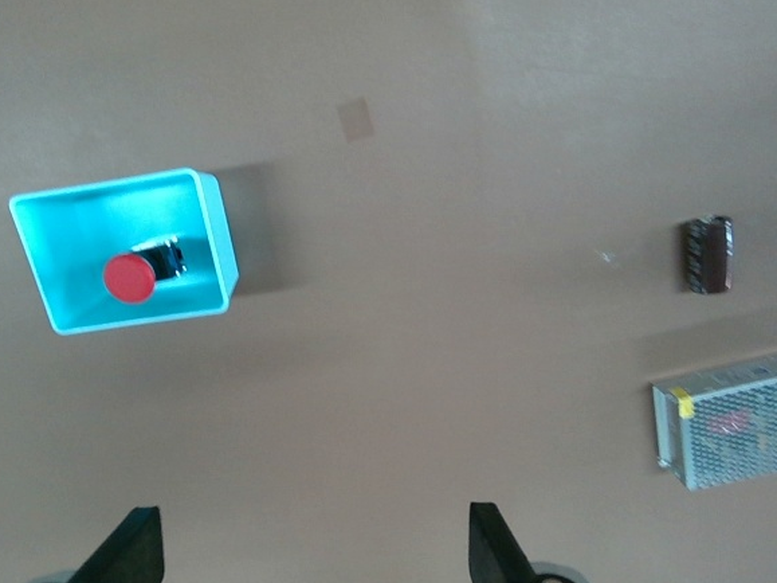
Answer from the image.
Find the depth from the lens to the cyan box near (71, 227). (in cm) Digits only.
44
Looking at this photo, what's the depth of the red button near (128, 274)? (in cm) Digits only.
38
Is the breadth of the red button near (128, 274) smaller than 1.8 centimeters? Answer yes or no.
No.
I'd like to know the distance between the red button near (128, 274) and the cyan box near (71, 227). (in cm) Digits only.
10
